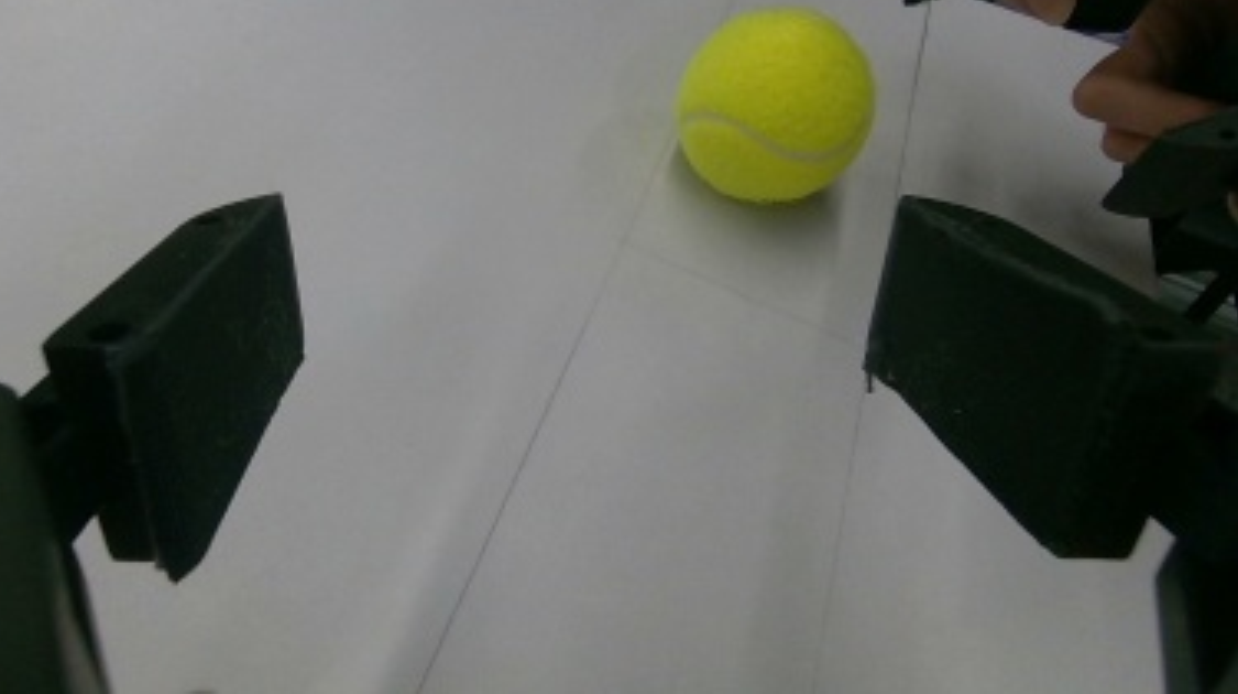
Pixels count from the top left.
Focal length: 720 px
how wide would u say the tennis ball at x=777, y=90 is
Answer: 62 millimetres
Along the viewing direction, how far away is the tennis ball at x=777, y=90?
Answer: 224 millimetres
